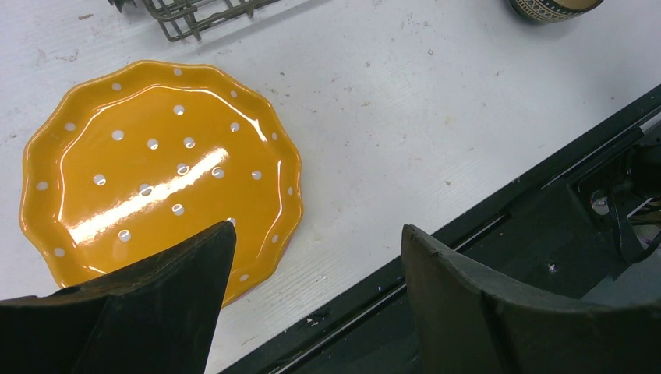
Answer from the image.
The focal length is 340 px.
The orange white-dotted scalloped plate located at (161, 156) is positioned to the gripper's left.
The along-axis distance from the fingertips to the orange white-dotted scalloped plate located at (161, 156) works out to 105mm.
